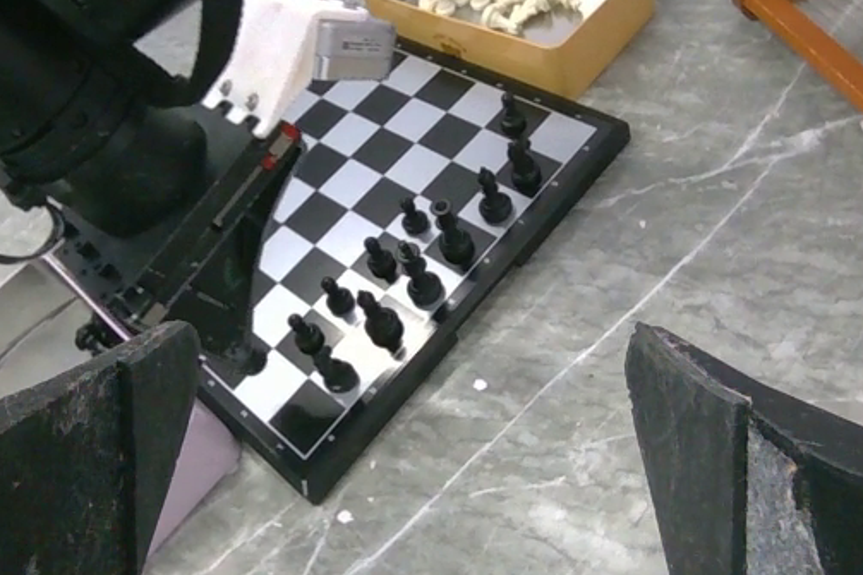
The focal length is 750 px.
Operator: How far must I translate sideways so my jaws align with the board located at 318,436? Roughly is fine.
Robot: Roughly 0.06m left.
Operator: Along the gripper's forward direction, how far do the fingertips have left to the board located at 318,436? Roughly is fine.
Robot: I'd say 0.09m.
